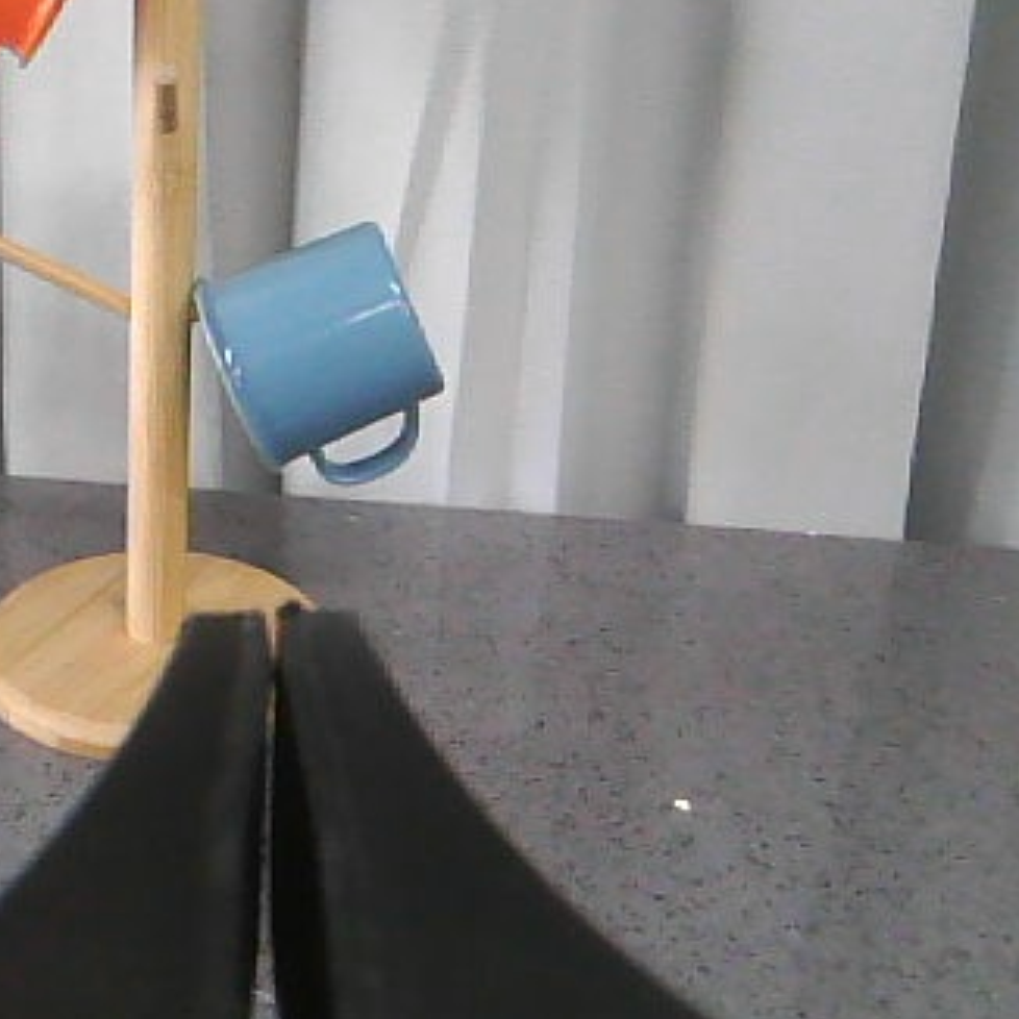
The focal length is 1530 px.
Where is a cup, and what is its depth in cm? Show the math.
Position in the image: (314, 332)
Endpoints: (233, 401), (420, 329)
Span in pixels = sqrt((420 - 233)**2 + (401 - 329)**2) = 200 px
Actual span ~ 6.6 cm
Distance = focal length * actual span / span in pixels = 1530 * 6.6 / 200 = 50.5 cm
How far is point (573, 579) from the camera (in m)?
0.634
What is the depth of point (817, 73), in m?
0.609
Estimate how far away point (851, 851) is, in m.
0.481
